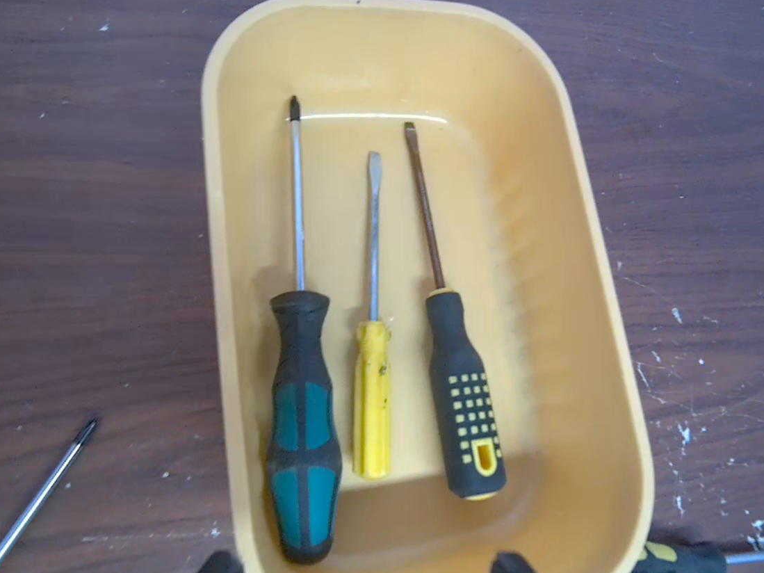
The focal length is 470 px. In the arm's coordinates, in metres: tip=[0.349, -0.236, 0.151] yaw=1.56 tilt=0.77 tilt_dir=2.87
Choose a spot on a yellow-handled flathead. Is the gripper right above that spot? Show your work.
Yellow-handled flathead: at (375, 398)
Going straight down, the gripper lands at: (300, 496)
Gap right in the image ≈ 0.035 m
Gap up in the image ≈ 0.037 m
Image right, in the arm's axes = (cos(yaw), sin(yaw)) = (cos(1.56), sin(1.56)) = (0.011, 1.000)
Image up, in the arm's axes = (-sin(yaw), cos(yaw)) = (-1.000, 0.011)
Move = gap right × image right + gap up × image up = 0.035 × (0.011, 1.000) + 0.037 × (-1.000, 0.011) = (-0.037, 0.035) m
New position = tip + move = (0.349, -0.236) + (-0.037, 0.035) = (0.312, -0.201) m
Distance to move = √((-0.037)² + 0.035²) = 0.051 m
Lined up (within 0.02 m)? 0.051 ≥ 0.02, so no
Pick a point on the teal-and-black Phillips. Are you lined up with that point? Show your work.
Teal-and-black Phillips: at (304, 421)
Going straight down, the gripper lands at: (300, 496)
Gap right in the image ≈ 0.001 m
Gap up in the image ≈ 0.027 m
Image right, in the arm's axes = (cos(yaw), sin(yaw)) = (cos(1.56), sin(1.56)) = (0.011, 1.000)
Image up, in the arm's axes = (-sin(yaw), cos(yaw)) = (-1.000, 0.011)
Move = gap right × image right + gap up × image up = 0.001 × (0.011, 1.000) + 0.027 × (-1.000, 0.011) = (-0.027, 0.001) m
New position = tip + move = (0.349, -0.236) + (-0.027, 0.001) = (0.322, -0.235) m
Distance to move = √((-0.027)² + 0.001²) = 0.027 m
Lined up (within 0.02 m)? 0.027 ≥ 0.02, so no
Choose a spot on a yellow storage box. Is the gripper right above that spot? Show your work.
Yellow storage box: at (552, 248)
Going straight down, the gripper lands at: (300, 496)
Gap right in the image ≈ 0.117 m
Gap up in the image ≈ 0.104 m
Image right, in the arm's axes = (cos(yaw), sin(yaw)) = (cos(1.56), sin(1.56)) = (0.011, 1.000)
Image up, in the arm's axes = (-sin(yaw), cos(yaw)) = (-1.000, 0.011)
Move = gap right × image right + gap up × image up = 0.117 × (0.011, 1.000) + 0.104 × (-1.000, 0.011) = (-0.103, 0.118) m
New position = tip + move = (0.349, -0.236) + (-0.103, 0.118) = (0.246, -0.118) m
Distance to move = √((-0.103)² + 0.118²) = 0.157 m
Lined up (within 0.02 m)? 0.157 ≥ 0.02, so no
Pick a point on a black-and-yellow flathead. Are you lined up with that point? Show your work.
Black-and-yellow flathead: at (465, 398)
Going straight down, the gripper lands at: (300, 496)
Gap right in the image ≈ 0.075 m
Gap up in the image ≈ 0.038 m
Image right, in the arm's axes = (cos(yaw), sin(yaw)) = (cos(1.56), sin(1.56)) = (0.011, 1.000)
Image up, in the arm's axes = (-sin(yaw), cos(yaw)) = (-1.000, 0.011)
Move = gap right × image right + gap up × image up = 0.075 × (0.011, 1.000) + 0.038 × (-1.000, 0.011) = (-0.037, 0.075) m
New position = tip + move = (0.349, -0.236) + (-0.037, 0.075) = (0.312, -0.161) m
Distance to move = √((-0.037)² + 0.075²) = 0.084 m
Lined up (within 0.02 m)? 0.084 ≥ 0.02, so no
